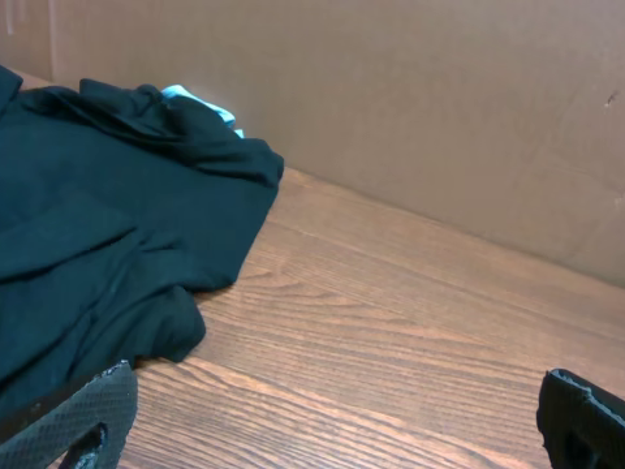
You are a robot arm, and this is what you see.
farthest of pixel [552, 42] and pixel [507, 272] - Pixel [507, 272]
distance from camera to pixel [254, 414] - 27.1 cm
pixel [289, 318] rearward offset from pixel [147, 391] - 9.1 cm
foreground pick, pixel [535, 142] vs pixel [432, 394] - Pixel [432, 394]
